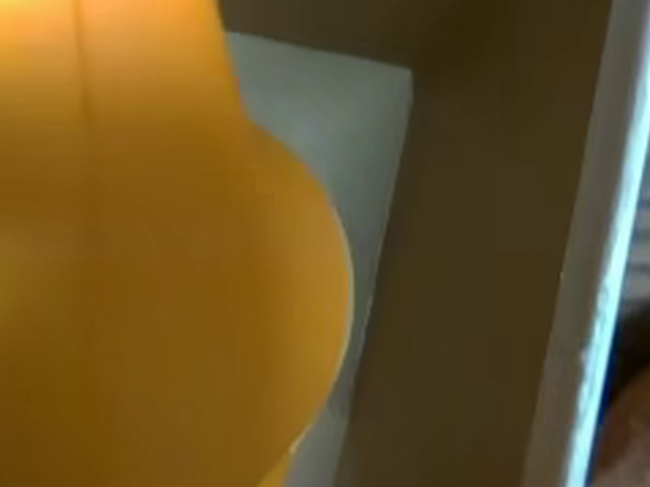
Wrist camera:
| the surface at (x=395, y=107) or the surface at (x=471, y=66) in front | the surface at (x=471, y=66) |
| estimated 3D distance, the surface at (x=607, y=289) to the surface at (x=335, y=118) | 109 millimetres |
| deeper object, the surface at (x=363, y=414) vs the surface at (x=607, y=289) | the surface at (x=363, y=414) |
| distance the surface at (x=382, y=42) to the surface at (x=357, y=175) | 33 millimetres |
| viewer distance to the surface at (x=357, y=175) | 215 millimetres |
